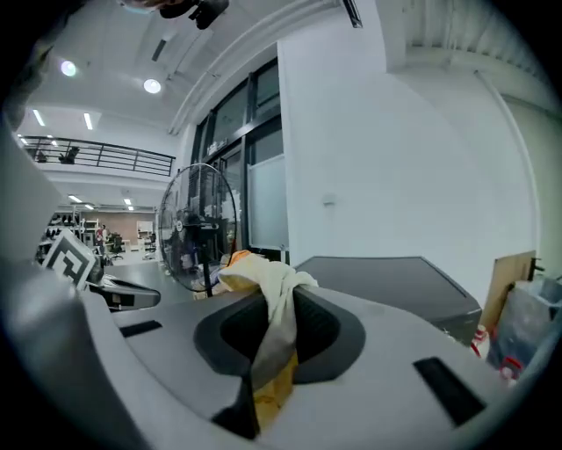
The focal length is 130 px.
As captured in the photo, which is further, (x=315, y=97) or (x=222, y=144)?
(x=222, y=144)

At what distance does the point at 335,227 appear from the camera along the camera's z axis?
0.961m

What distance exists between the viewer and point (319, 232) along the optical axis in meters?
1.035

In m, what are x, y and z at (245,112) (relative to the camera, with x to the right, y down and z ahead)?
(-0.720, -2.030, 2.065)

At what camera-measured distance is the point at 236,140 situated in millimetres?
2081

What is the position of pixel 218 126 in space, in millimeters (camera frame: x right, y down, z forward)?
(-1751, -2523, 2919)

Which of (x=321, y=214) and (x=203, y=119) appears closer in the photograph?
(x=321, y=214)

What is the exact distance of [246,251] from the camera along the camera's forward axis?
1520mm

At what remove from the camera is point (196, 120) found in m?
3.303

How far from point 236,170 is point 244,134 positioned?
0.633 m

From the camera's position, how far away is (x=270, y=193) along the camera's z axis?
1.752m

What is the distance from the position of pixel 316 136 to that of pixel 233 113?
2.757 meters

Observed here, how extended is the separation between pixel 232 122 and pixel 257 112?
80.3cm

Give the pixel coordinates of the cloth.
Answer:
(275, 287)

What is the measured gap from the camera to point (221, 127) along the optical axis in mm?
2795

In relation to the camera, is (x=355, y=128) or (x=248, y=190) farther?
(x=248, y=190)

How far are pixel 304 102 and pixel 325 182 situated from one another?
90.8 centimetres

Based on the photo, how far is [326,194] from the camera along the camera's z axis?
1.003m
